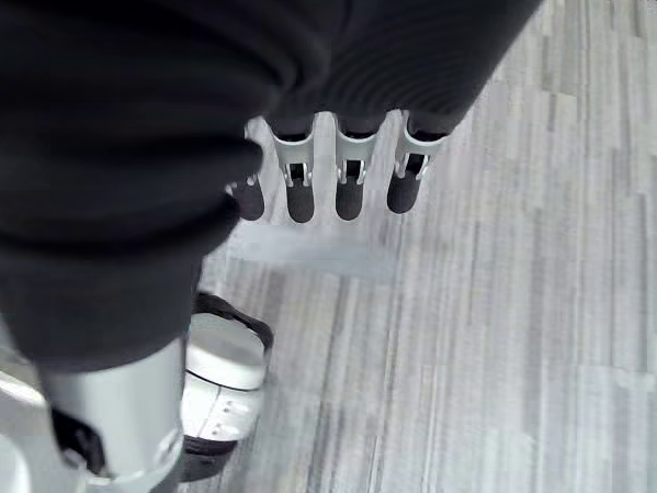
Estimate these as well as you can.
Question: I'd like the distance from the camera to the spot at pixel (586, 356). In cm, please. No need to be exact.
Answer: 54 centimetres

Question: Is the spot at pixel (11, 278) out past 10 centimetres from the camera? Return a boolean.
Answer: false

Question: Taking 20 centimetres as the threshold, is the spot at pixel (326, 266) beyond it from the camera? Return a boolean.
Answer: true

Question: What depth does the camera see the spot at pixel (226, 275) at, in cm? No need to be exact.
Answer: 53 centimetres

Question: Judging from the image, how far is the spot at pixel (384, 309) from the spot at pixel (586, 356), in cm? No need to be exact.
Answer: 32 centimetres

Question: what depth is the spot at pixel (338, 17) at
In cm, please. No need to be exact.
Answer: 7 centimetres

